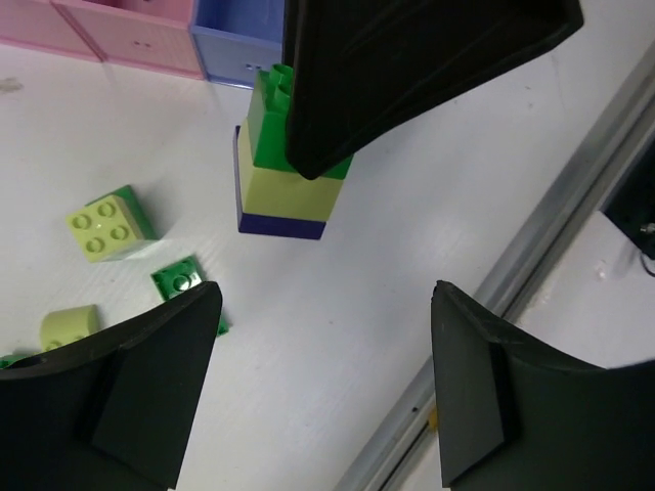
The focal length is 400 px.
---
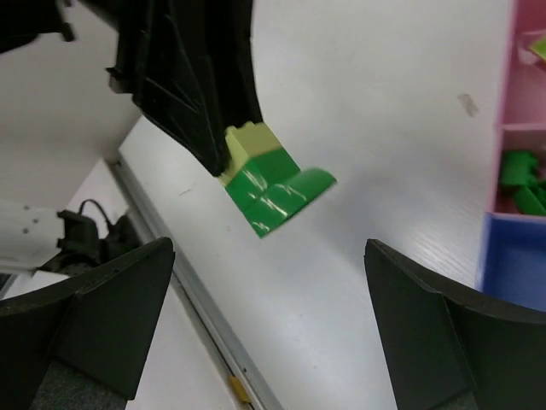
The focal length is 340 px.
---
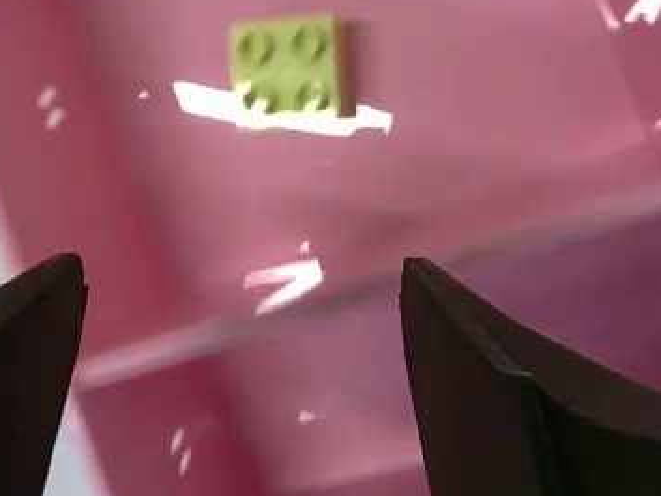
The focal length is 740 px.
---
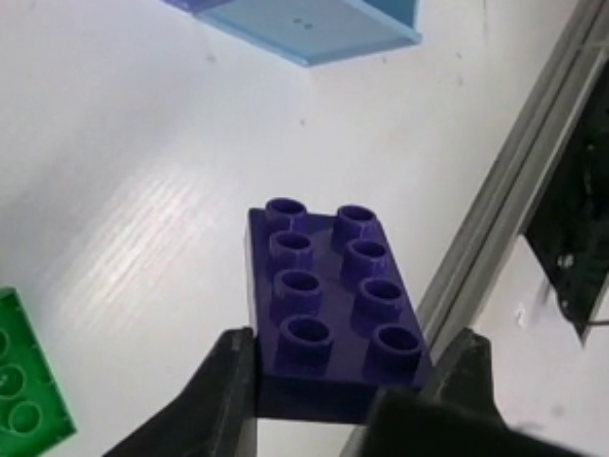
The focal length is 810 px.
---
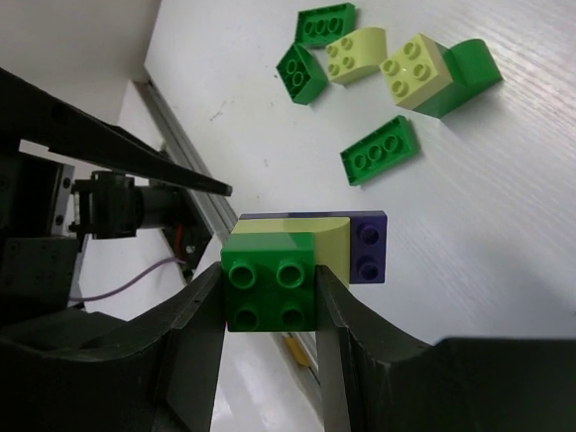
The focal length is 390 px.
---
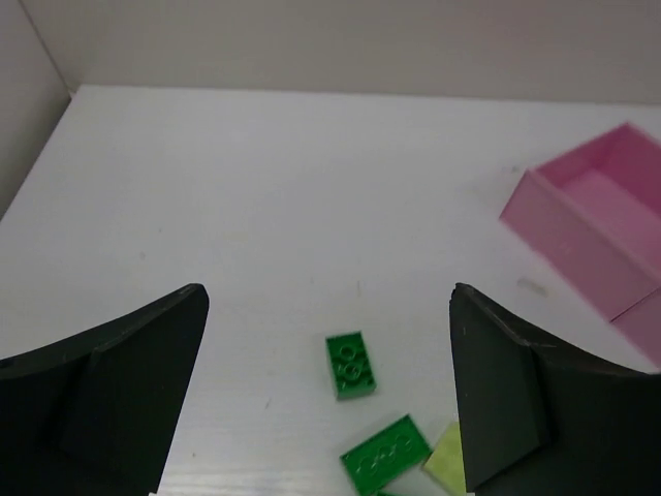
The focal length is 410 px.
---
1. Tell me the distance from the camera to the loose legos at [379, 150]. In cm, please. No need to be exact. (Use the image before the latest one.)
I'd say 31 centimetres.
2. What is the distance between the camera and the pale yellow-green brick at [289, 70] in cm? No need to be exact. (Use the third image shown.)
Its depth is about 21 centimetres.
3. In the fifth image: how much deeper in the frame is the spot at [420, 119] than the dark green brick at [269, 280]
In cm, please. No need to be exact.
Depth difference is 16 centimetres.
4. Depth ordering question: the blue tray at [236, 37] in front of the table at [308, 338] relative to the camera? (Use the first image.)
Yes
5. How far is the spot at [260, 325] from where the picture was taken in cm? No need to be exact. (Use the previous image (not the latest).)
Its depth is about 13 centimetres.
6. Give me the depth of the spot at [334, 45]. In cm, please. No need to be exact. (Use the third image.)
About 20 centimetres from the camera.
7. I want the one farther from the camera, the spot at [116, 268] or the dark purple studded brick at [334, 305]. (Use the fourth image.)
The spot at [116, 268] lies farther out.
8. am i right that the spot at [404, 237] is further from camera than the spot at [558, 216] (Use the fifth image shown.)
Yes
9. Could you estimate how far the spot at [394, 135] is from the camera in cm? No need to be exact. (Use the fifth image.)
Somewhere near 30 centimetres.
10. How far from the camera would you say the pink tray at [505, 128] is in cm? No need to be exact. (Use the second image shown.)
About 26 centimetres from the camera.
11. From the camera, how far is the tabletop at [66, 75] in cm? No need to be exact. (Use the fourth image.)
It's roughly 33 centimetres from the lens.
